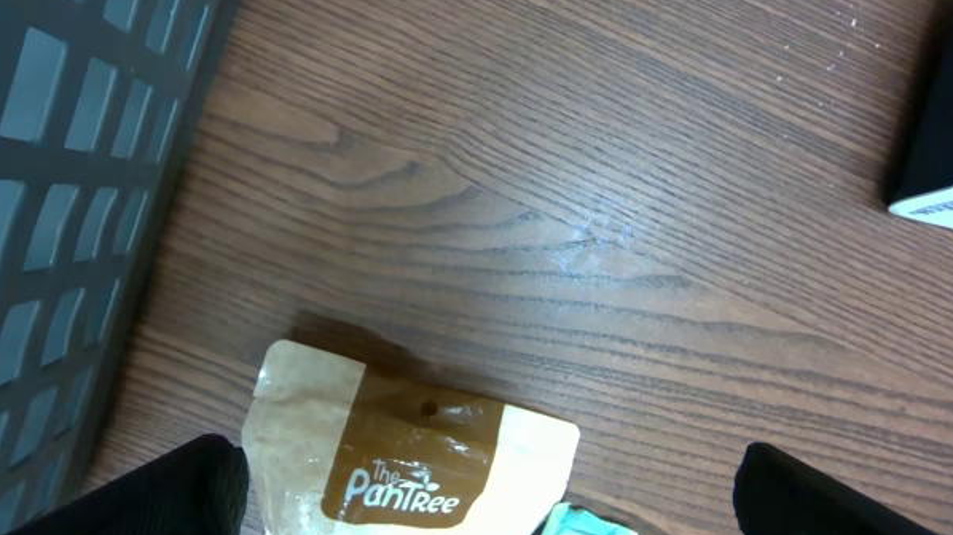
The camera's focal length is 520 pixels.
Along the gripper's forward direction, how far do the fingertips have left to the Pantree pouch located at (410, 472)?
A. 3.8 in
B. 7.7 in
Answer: A
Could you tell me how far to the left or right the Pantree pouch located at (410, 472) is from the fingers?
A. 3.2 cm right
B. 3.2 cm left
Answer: B
